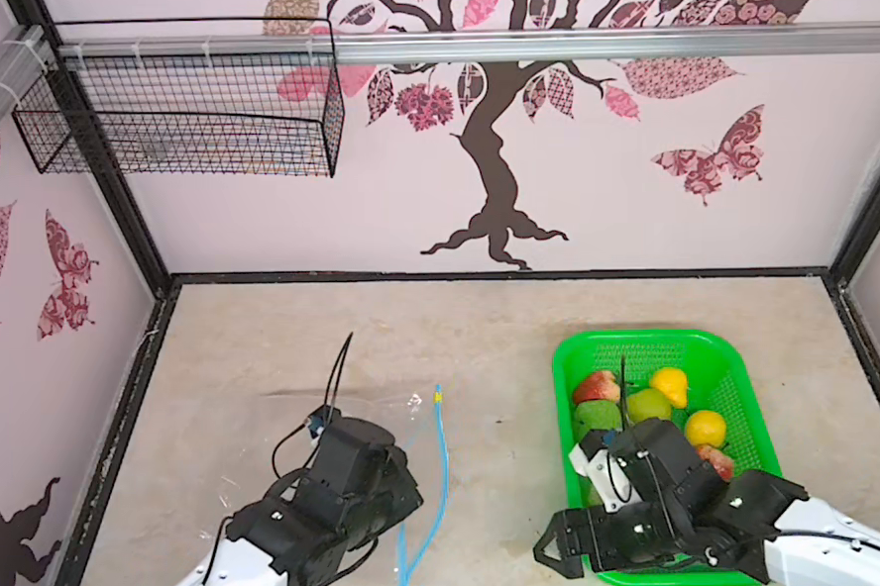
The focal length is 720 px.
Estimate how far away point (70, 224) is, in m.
0.997
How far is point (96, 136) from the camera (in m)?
1.035
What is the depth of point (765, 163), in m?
1.139
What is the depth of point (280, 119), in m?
0.826
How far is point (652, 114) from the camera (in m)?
1.060
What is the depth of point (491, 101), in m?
1.041
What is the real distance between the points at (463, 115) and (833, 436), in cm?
71.1
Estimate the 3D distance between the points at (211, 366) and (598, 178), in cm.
68.3
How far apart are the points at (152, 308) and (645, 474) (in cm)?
96.4
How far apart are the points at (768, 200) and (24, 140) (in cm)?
108.2
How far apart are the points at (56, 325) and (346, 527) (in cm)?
60.2
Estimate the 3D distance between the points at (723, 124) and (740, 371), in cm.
37.6
